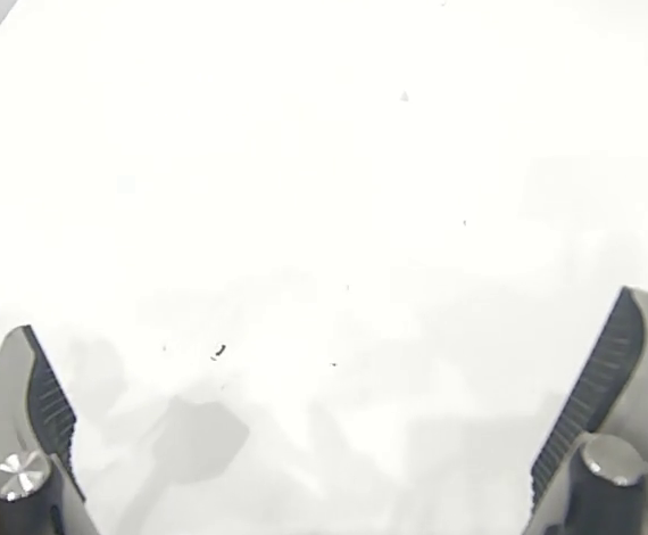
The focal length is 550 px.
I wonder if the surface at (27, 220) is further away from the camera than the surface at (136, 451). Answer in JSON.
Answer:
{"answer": true}
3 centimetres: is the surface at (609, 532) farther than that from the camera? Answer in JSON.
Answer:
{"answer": true}
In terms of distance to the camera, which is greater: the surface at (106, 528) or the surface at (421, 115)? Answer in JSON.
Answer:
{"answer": "surface at (421, 115)"}
